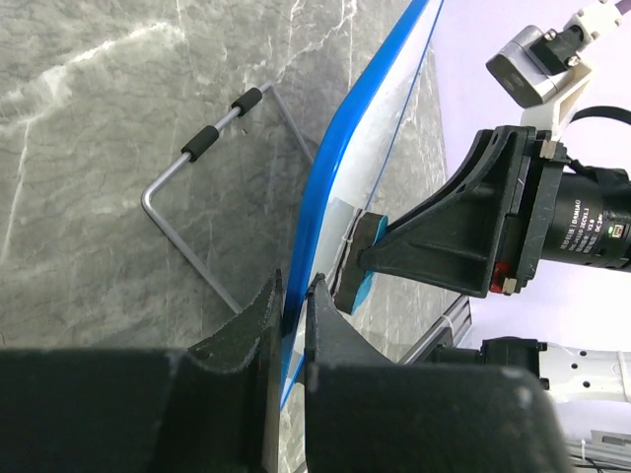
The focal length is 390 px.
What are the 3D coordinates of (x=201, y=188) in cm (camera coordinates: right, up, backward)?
(-6.9, 3.1, -23.5)

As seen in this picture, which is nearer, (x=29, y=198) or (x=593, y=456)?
(x=29, y=198)

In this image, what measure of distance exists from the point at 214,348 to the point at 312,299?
0.138ft

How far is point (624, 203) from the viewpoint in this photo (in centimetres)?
21.6

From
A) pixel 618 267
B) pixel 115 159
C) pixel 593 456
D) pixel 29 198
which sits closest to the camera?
pixel 29 198

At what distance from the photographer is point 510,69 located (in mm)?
226

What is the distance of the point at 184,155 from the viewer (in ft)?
0.738

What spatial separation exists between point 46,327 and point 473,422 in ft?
0.593

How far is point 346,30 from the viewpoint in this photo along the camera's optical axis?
42.5 centimetres

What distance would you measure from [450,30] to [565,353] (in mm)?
645

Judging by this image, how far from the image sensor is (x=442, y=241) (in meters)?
0.239

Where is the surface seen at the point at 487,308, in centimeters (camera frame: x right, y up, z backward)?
(36.5, -14.7, -80.8)

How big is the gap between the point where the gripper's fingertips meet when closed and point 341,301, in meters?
0.118

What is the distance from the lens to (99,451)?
0.030 m

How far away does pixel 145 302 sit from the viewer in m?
0.198

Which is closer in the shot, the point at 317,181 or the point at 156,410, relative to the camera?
the point at 156,410

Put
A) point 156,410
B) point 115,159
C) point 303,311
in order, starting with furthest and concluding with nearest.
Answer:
point 115,159 > point 303,311 > point 156,410

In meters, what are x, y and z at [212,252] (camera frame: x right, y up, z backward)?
(-0.063, -0.008, -0.239)

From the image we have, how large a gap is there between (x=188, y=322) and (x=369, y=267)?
117 mm

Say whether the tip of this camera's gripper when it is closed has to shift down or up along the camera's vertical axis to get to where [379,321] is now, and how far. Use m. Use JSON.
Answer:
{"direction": "down", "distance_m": 0.076}

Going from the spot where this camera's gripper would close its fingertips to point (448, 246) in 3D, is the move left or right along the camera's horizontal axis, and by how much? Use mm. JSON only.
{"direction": "right", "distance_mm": 89}

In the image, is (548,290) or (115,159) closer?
(115,159)

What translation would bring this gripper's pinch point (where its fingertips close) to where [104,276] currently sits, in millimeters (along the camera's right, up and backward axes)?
(-94, 0, -33)

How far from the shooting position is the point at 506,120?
0.739 metres

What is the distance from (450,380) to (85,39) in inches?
8.65

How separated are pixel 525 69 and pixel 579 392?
1.293ft

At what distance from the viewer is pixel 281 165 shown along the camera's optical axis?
0.305 meters
